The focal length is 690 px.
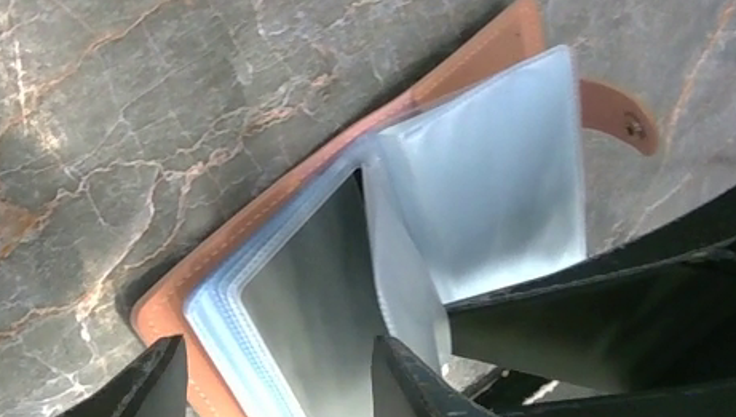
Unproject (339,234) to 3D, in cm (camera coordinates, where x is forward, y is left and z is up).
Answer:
(19.9, 0.9, -0.8)

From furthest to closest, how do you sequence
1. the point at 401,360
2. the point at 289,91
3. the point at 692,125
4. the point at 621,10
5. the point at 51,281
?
the point at 692,125, the point at 621,10, the point at 289,91, the point at 51,281, the point at 401,360

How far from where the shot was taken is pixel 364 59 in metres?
0.196

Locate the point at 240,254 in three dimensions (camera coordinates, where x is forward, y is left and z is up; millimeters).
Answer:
(174, 33, -12)

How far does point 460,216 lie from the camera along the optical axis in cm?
21.6

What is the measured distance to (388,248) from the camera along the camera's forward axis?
194 mm

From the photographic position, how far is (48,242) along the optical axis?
0.146 meters

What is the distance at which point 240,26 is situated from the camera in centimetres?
16.6

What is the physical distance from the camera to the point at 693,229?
19.7cm

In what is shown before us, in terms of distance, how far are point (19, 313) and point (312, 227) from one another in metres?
0.079

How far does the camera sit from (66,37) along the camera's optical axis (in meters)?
0.138

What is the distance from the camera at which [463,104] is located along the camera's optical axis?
20.2 centimetres

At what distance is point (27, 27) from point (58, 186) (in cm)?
3.3

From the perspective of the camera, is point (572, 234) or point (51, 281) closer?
point (51, 281)

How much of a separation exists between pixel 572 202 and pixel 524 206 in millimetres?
18

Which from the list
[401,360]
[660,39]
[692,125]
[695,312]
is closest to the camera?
[401,360]

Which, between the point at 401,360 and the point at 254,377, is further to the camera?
the point at 254,377

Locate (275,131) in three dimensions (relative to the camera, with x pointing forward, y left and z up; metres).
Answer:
(0.181, 0.025, 0.020)

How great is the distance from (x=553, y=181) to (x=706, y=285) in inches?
2.06

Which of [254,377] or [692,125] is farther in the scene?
[692,125]

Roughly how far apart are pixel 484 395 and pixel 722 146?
0.194 meters

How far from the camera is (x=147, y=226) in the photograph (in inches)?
6.37

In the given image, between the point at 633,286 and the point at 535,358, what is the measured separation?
38 millimetres
